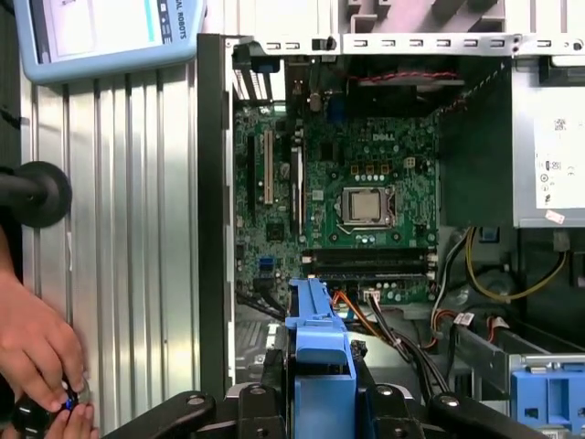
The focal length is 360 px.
1. What's the z-distance of the teach pendant at column 101, row 31 from the camera? Roughly is fine. Spell it out.
Seventeen inches.
2. At what distance from the camera does the point at column 442, row 186 appear? Roughly is fine. Spell it out.
Seventeen inches.
3. Give me the depth of the point at column 281, row 256. Roughly is fine. Spell it out.
Seventeen inches.
4. What distance separates the motherboard at column 357, row 201 from the camera? Roughly is fine. Spell it out.
Seventeen inches.
